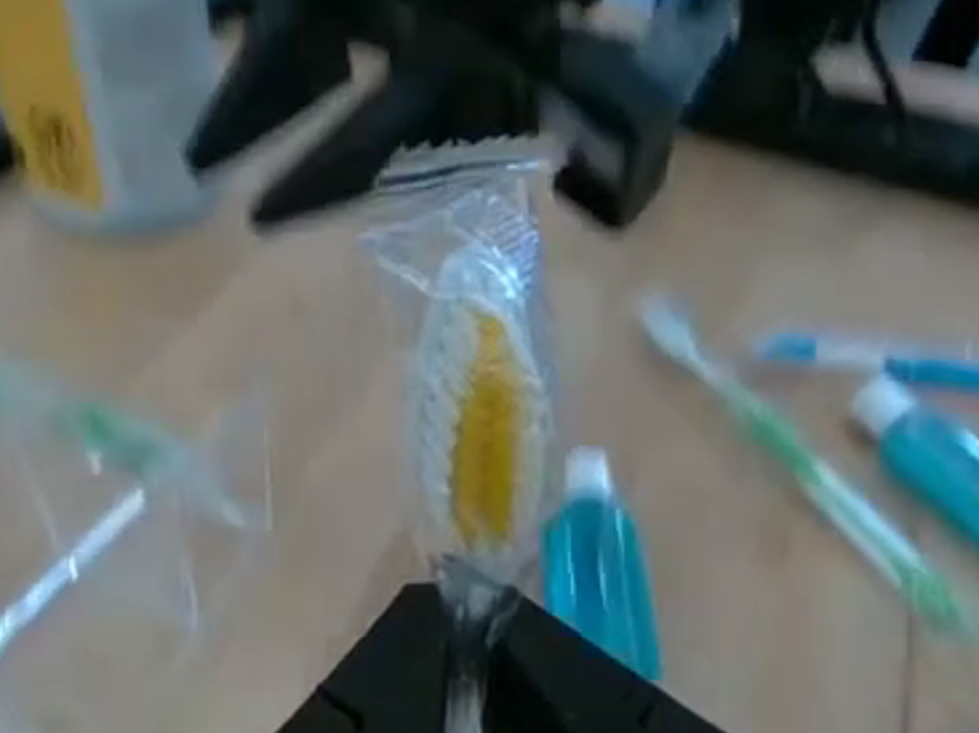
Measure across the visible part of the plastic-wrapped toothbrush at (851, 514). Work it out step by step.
True size: about 20.0 cm
Edges: (647, 303), (968, 634)
Apparent size = sqrt((968 - 647)^2 + (634 - 303)^2) = 461 px
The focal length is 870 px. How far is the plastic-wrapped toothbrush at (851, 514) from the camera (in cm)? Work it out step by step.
Depth = focal length * true size / apparent size = 870 * 20.0 / 461 = 37.7 cm
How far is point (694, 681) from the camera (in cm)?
29.9
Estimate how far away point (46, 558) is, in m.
0.322
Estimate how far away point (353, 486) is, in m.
0.350
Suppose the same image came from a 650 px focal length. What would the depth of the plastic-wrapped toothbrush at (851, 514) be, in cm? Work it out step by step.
Depth = focal length * true size / apparent size = 650 * 20.0 / 461 = 28.2 cm
